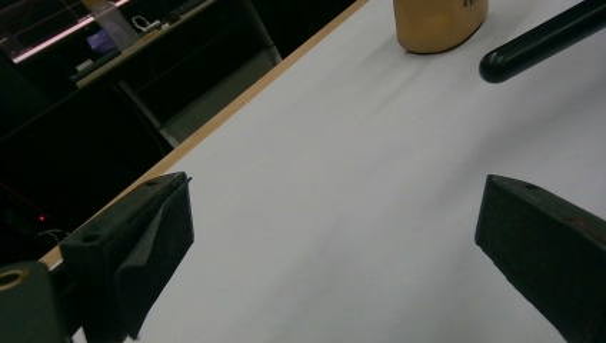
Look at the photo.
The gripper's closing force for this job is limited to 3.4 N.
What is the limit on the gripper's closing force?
3.4 N
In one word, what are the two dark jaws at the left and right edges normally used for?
Gripping
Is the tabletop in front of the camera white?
Yes, the tabletop is white.
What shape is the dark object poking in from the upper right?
A long rod with a rounded end
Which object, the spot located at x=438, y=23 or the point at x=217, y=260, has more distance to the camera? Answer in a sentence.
Checking the spot located at x=438, y=23 against the point at x=217, y=260, the farther from the camera turns out to be the spot located at x=438, y=23.
